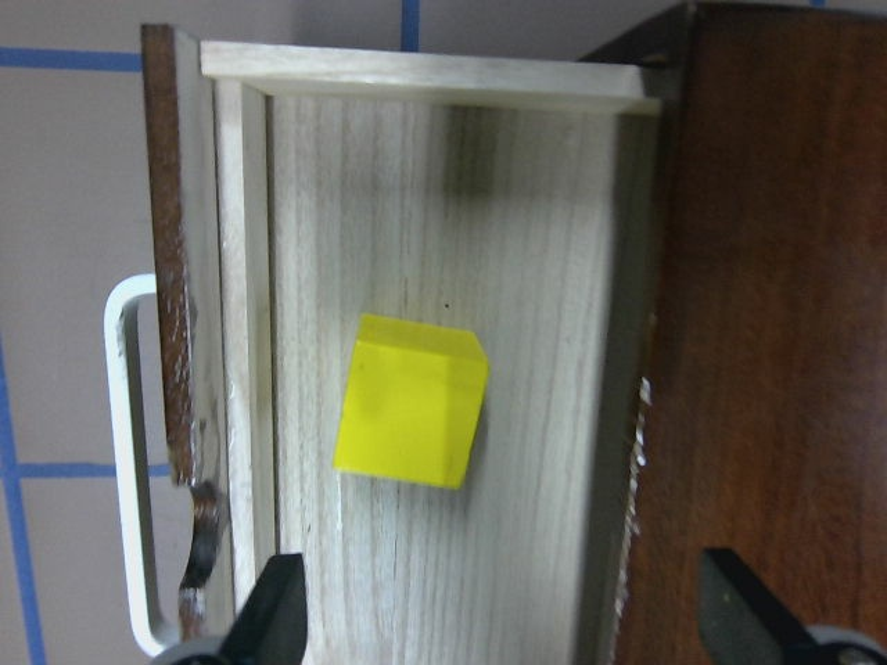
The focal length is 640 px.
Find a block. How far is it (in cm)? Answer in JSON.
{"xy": [417, 377], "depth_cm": 22.9}
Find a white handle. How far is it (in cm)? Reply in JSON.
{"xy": [155, 633], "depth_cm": 27.1}
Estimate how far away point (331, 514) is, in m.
0.291
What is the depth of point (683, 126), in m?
0.177
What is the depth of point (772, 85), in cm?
17.6
